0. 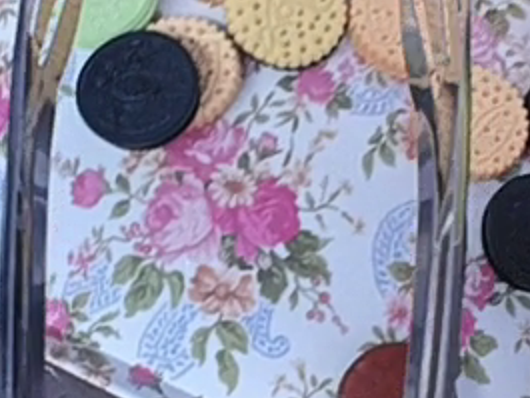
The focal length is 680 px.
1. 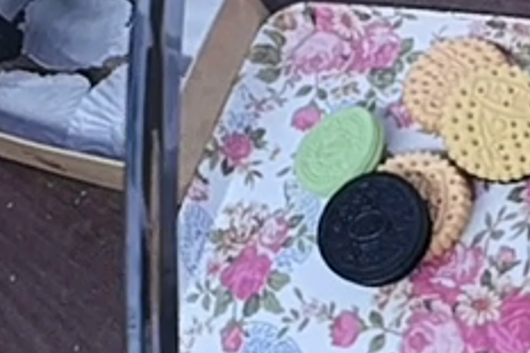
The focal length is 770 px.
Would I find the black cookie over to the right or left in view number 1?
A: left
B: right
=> B
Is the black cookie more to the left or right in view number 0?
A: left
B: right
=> A
